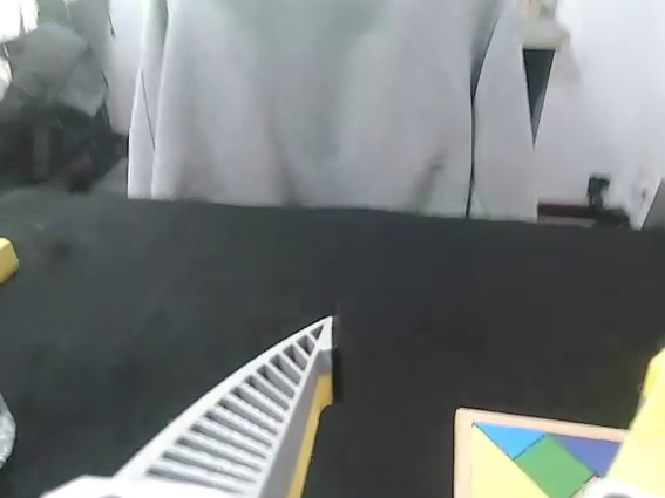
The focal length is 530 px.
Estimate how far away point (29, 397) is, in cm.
38.9
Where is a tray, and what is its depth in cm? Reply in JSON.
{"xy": [462, 461], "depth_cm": 34.6}
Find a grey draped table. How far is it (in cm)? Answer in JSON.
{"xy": [316, 87], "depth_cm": 67.2}
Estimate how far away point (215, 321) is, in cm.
46.0
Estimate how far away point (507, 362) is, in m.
0.42
